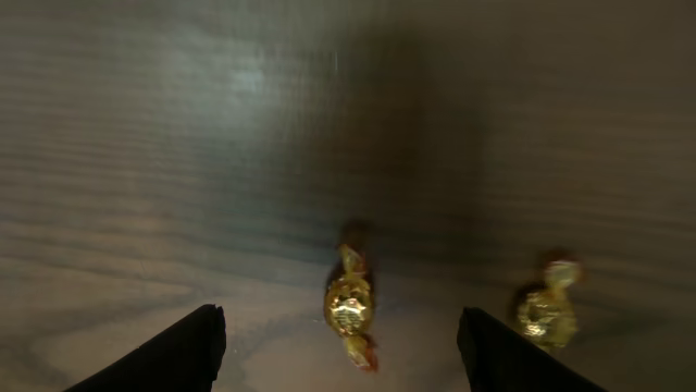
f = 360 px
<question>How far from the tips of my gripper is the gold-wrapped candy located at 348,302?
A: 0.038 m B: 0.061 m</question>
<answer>A</answer>
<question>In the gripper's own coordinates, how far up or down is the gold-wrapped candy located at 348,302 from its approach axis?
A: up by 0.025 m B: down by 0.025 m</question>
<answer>B</answer>
